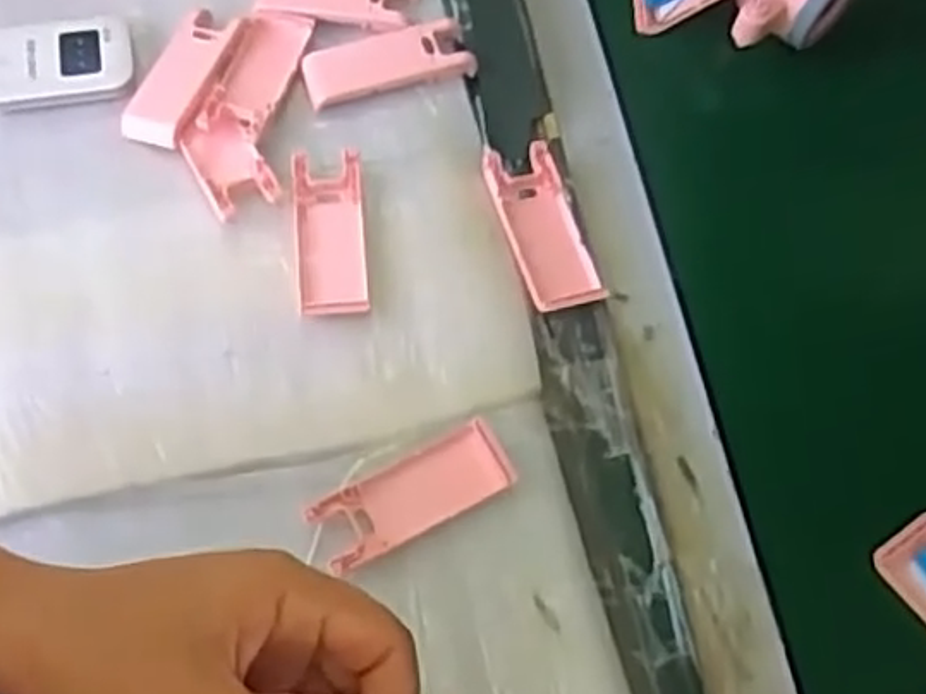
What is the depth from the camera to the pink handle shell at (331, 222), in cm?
59.3
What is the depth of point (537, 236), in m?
0.59
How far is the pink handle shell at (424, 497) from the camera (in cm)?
53.4
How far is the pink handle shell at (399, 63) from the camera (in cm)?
64.7
